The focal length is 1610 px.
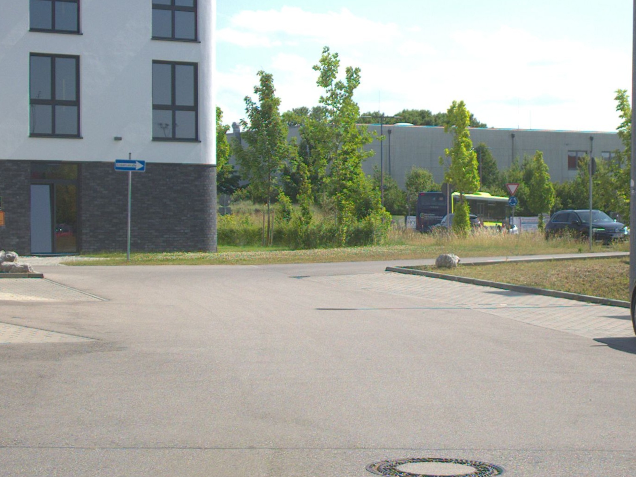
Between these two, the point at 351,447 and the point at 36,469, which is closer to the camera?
the point at 36,469

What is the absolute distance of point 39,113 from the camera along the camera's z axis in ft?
160

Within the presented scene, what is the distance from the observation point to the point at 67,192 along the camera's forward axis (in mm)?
49573

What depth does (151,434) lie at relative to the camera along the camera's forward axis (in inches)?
405

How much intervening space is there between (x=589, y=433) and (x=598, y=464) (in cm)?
117

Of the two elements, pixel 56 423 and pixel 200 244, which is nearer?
pixel 56 423

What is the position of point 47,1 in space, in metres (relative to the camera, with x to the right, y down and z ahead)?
(-8.25, -7.19, 49.13)

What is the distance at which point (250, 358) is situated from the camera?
15.1 m

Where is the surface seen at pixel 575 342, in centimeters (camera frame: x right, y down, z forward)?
(288, 115, 1796)

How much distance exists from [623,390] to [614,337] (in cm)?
623

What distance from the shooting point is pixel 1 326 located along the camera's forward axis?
60.0 feet

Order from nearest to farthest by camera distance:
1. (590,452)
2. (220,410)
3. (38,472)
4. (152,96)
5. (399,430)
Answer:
1. (38,472)
2. (590,452)
3. (399,430)
4. (220,410)
5. (152,96)

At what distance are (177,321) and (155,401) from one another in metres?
7.90

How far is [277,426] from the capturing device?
10.7m

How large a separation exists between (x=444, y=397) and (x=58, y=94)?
126 ft

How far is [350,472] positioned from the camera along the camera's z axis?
8.97 metres

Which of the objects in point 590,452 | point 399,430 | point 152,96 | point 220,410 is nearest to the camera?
point 590,452

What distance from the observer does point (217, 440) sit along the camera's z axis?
1002 cm

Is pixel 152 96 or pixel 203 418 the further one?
pixel 152 96

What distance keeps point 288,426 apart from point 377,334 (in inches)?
312

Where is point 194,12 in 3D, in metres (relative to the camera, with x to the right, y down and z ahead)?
(-4.01, -7.23, 51.89)

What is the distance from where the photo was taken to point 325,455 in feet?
31.4

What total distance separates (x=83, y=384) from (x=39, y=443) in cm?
294
